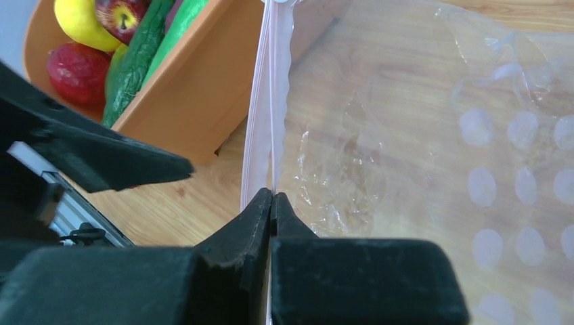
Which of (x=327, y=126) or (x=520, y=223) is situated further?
(x=327, y=126)

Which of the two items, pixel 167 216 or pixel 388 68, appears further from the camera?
pixel 167 216

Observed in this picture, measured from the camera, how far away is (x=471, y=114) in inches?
10.81

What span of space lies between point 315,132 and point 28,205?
10.44 inches

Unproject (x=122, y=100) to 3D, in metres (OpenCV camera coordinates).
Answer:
(-0.160, -0.060, 0.287)

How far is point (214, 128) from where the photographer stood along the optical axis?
1.125 ft

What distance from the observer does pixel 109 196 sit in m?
0.51

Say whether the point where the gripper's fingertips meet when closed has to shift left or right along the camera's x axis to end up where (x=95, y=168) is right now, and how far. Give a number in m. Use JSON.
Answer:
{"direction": "left", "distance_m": 0.107}

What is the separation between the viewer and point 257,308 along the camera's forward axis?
0.08 m

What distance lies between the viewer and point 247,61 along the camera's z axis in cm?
28.9

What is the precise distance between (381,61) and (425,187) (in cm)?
14.5

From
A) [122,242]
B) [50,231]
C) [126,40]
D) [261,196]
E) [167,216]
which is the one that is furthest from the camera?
[122,242]

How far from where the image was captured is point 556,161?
241mm

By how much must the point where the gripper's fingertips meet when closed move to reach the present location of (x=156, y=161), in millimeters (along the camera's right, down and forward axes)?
(-70, -18, 23)

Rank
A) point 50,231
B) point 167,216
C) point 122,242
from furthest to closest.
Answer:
1. point 122,242
2. point 167,216
3. point 50,231

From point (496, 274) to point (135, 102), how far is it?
0.34 meters

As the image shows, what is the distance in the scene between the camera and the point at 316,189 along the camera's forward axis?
0.34 metres

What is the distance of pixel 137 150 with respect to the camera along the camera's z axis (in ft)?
0.55

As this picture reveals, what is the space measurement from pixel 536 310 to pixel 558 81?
0.19m

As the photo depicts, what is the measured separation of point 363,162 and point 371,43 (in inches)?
5.46

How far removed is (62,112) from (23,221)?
0.195ft

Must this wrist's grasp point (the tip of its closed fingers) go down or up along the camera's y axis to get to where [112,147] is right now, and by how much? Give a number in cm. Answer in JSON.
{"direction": "up", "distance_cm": 2.6}

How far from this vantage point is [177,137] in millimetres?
309

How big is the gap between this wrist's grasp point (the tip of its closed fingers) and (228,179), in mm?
255

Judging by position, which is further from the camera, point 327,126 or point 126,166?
point 327,126

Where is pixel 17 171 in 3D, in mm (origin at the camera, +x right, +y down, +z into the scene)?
(-149, 6, 160)

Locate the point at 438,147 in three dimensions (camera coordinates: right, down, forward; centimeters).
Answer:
(15.2, -1.3, 28.3)
